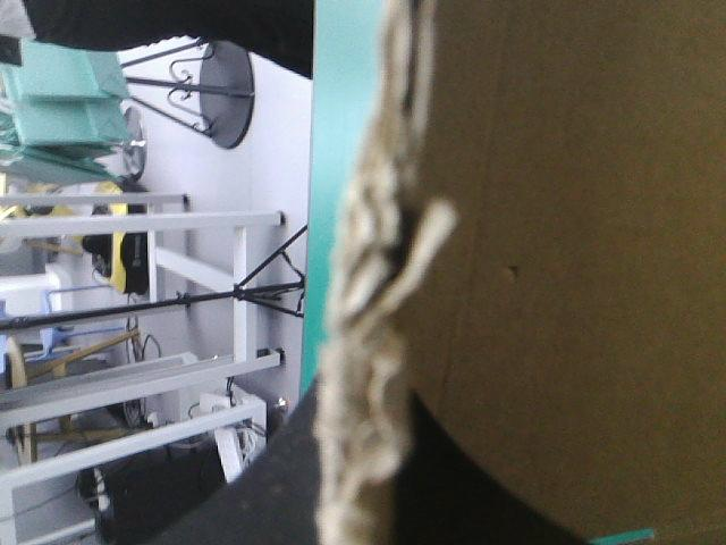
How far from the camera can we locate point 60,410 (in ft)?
5.519

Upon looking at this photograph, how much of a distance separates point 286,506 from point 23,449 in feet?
9.680

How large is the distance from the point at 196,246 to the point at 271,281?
20.28 inches

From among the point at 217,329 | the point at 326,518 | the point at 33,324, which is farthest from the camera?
the point at 217,329

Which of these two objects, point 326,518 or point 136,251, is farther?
point 136,251

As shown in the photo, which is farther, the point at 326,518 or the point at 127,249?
the point at 127,249

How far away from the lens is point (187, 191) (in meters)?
2.493

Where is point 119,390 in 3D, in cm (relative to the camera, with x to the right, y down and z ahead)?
(-75.9, 46.2, 179.9)

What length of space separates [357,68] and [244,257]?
1544mm

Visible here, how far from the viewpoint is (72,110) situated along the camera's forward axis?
1.634 m

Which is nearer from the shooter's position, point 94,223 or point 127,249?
point 94,223

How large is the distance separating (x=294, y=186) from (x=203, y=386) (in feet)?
3.044

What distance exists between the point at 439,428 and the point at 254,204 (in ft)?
6.663

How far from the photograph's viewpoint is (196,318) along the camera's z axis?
2.489 meters

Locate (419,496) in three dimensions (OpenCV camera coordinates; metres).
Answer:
(0.007, 0.030, 0.067)

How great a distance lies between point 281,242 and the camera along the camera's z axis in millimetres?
1946

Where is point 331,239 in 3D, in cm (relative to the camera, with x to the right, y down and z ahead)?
(-2.4, -0.5, 50.8)

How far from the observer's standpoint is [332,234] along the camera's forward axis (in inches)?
19.94

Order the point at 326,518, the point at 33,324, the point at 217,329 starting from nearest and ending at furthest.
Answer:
the point at 326,518, the point at 33,324, the point at 217,329

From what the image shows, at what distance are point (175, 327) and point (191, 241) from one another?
1.782ft

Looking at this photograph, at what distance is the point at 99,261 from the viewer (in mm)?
2899

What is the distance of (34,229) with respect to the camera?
4.896ft

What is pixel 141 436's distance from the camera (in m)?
1.790
